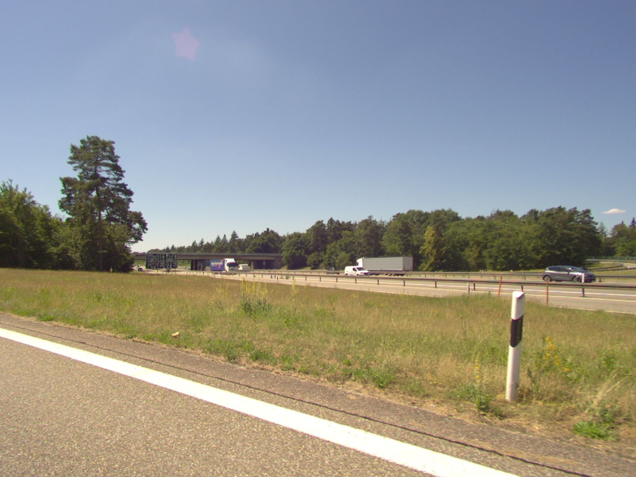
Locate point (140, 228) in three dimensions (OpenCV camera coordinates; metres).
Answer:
(-29.15, -1.51, 68.45)

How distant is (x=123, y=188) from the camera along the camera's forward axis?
5471 cm

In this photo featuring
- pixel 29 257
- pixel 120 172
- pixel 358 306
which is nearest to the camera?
pixel 358 306

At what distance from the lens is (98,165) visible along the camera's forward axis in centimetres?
5105

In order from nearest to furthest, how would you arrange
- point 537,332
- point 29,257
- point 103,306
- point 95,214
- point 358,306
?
point 537,332 → point 103,306 → point 358,306 → point 29,257 → point 95,214

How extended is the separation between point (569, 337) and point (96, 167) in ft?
178

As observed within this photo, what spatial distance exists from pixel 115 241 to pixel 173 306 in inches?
2098

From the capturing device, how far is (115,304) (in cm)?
1069

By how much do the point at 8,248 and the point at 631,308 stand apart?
5476 cm

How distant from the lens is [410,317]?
1036 centimetres

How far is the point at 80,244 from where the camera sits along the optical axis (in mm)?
52919

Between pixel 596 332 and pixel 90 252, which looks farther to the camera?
pixel 90 252

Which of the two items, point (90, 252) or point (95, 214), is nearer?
point (90, 252)

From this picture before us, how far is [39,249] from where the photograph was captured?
48.1 meters

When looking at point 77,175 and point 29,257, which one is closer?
point 29,257

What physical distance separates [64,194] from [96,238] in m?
9.55

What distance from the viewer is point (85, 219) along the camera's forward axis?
5346cm

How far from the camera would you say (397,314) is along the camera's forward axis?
11.3 m

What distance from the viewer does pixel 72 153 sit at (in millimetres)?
51983

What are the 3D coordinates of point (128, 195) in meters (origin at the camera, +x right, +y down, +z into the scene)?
(-24.37, -5.37, 53.67)

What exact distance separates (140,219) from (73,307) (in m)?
62.1

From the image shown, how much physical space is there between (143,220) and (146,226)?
6.39 feet

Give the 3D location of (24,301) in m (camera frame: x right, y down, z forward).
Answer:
(-7.89, 1.64, 10.91)
